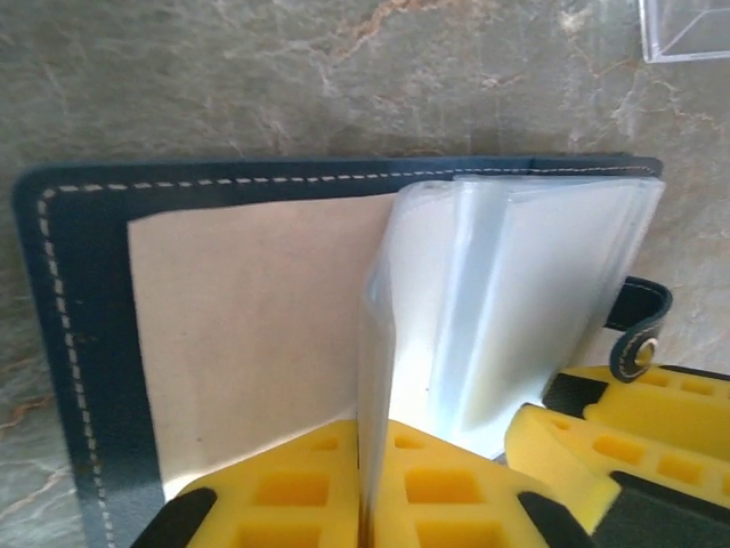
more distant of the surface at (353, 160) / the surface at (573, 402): the surface at (573, 402)
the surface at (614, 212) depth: 12.5cm
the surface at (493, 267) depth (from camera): 10.7cm
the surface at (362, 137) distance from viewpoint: 8.6cm
